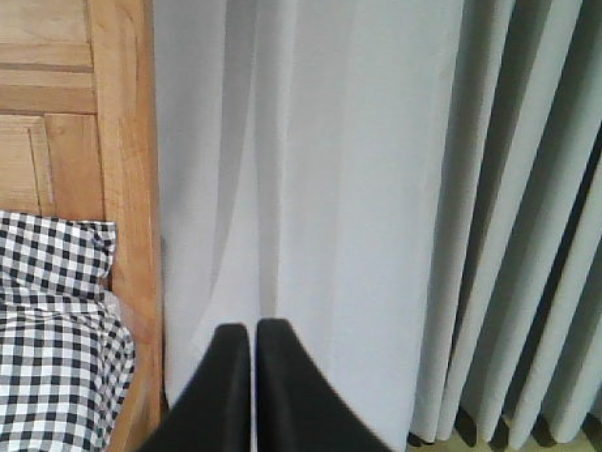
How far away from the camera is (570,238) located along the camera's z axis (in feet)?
3.70

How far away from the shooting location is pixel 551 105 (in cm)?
104.3

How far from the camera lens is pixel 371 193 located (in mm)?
938

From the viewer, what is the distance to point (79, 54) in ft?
2.40

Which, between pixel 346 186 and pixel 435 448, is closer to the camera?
pixel 346 186

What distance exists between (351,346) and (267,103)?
0.41m

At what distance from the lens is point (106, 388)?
0.73 meters

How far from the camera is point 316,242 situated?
3.102ft

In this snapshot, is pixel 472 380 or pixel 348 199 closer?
pixel 348 199

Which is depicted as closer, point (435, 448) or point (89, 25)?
point (89, 25)

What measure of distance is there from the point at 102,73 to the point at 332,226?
15.49 inches

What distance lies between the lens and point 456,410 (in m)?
1.29

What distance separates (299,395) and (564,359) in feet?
4.31

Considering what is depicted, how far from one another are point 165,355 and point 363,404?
0.33 meters

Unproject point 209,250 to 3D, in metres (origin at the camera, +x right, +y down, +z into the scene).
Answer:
(-0.138, 0.037, 0.974)

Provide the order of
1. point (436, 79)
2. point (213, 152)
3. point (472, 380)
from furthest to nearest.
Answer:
point (472, 380) > point (213, 152) > point (436, 79)

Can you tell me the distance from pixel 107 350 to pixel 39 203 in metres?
0.22

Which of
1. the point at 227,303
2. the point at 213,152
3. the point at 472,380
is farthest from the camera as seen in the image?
the point at 472,380

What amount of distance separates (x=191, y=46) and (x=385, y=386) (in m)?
0.60

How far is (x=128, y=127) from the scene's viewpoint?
0.77 metres

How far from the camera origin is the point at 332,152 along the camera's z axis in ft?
2.99

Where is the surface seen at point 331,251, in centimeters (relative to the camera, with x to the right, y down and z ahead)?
(4.4, 3.8, 96.8)

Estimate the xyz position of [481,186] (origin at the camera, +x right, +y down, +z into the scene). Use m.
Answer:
(0.288, -0.065, 1.074)
